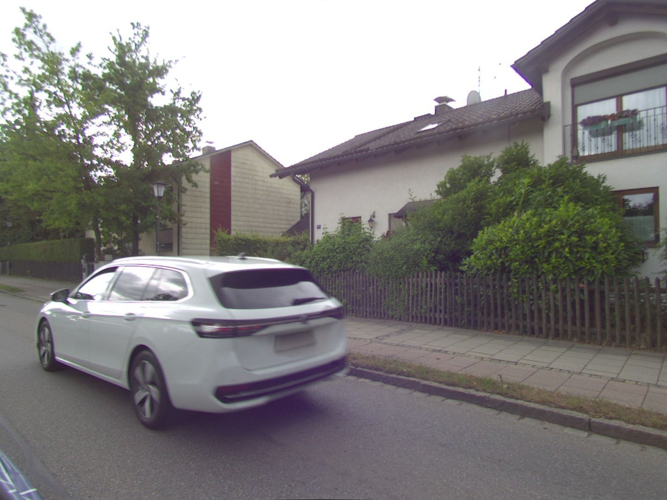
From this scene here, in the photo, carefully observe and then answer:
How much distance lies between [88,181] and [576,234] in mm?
22017

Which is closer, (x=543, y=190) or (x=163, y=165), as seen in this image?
(x=543, y=190)

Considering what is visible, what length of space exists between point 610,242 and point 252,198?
22953mm

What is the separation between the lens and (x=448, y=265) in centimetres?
864

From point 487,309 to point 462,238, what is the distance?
2.03 metres

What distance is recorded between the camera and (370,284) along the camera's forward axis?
3.32 meters

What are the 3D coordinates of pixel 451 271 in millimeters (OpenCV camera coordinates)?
(2436, 424, 8656)

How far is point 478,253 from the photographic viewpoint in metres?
7.68

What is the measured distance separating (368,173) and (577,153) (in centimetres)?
641

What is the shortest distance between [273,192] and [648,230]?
22.3 m

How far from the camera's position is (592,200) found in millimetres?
8042

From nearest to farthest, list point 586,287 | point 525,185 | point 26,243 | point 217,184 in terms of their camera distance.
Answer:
1. point 586,287
2. point 525,185
3. point 217,184
4. point 26,243

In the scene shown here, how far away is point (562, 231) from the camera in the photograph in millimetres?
6733

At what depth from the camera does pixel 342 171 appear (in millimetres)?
15526

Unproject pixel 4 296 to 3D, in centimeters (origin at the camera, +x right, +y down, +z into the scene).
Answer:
(-1330, 182, 1651)

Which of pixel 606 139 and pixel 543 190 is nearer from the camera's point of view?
pixel 543 190

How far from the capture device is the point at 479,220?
8404 mm

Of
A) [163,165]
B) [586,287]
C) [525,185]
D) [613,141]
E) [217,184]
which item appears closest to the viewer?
[586,287]

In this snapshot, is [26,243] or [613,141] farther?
[26,243]

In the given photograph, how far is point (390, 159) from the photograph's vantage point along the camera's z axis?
14102 millimetres

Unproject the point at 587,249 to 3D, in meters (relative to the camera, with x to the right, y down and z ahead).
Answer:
(3.90, 0.00, 6.50)

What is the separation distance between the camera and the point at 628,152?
9.75 meters

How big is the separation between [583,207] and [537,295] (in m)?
1.61
